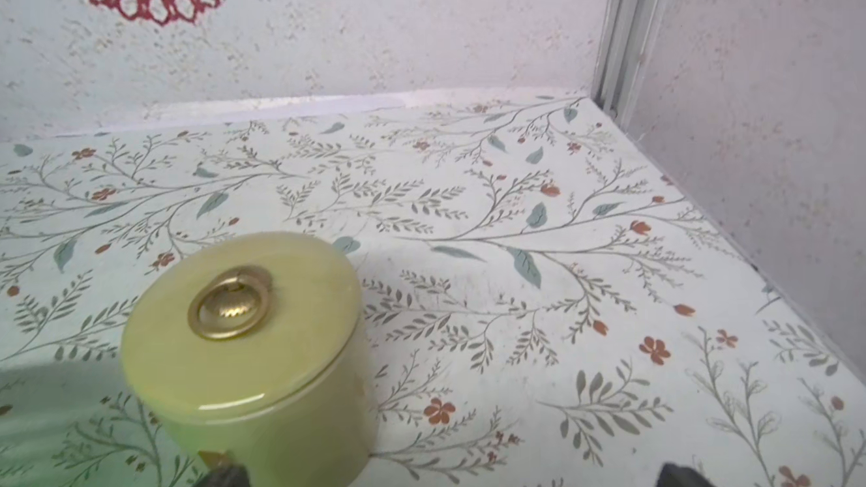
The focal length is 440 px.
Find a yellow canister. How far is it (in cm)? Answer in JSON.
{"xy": [251, 362], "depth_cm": 13.9}
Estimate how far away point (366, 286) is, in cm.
28.6
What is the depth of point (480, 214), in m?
0.34
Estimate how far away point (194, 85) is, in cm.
45.2
